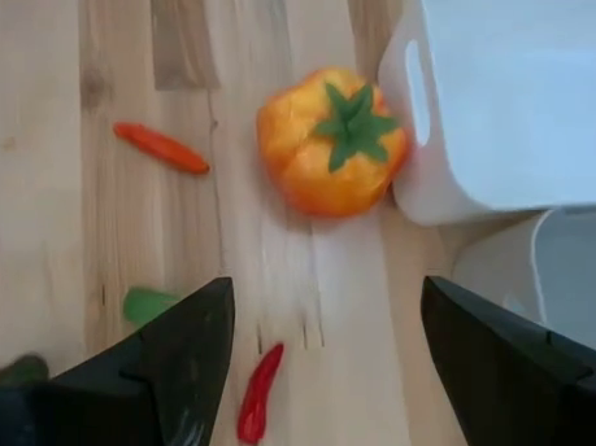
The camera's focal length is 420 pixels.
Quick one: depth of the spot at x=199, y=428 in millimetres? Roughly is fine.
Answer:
78 mm
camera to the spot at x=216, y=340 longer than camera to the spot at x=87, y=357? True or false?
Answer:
false
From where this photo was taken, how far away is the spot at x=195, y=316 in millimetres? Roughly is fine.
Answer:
81 mm
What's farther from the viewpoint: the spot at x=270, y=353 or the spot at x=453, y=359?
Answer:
the spot at x=270, y=353
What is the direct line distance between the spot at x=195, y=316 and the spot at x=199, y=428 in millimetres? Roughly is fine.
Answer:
21 mm
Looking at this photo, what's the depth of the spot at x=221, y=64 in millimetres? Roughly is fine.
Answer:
268 mm
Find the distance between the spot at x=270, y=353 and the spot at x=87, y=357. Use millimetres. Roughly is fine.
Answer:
98 mm
